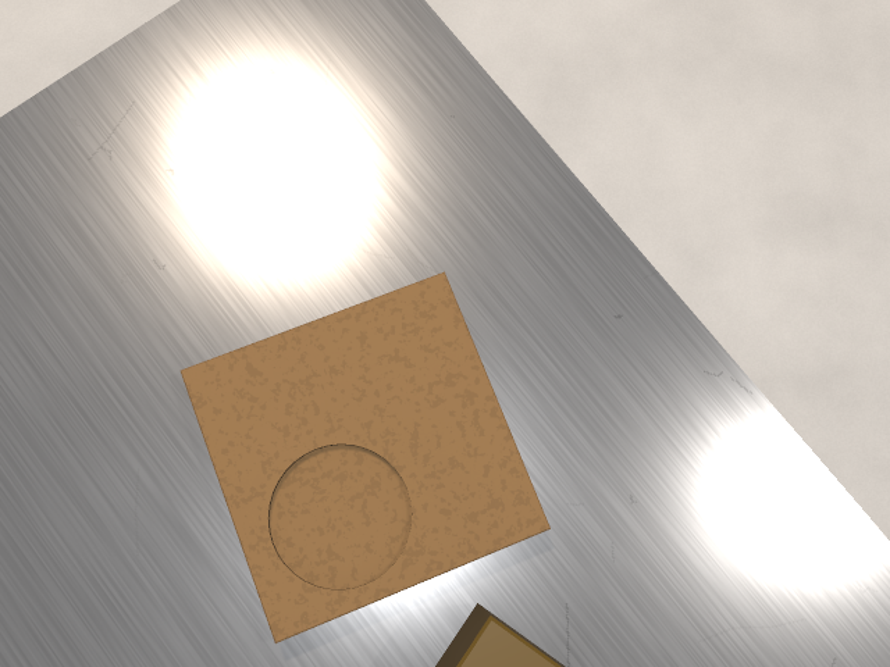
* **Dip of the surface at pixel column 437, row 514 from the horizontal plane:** 0°
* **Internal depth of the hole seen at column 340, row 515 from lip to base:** 0.003 metres
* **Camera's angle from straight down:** 12°
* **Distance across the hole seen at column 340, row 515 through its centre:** 0.045 metres
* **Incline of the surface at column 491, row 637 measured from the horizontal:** 1°
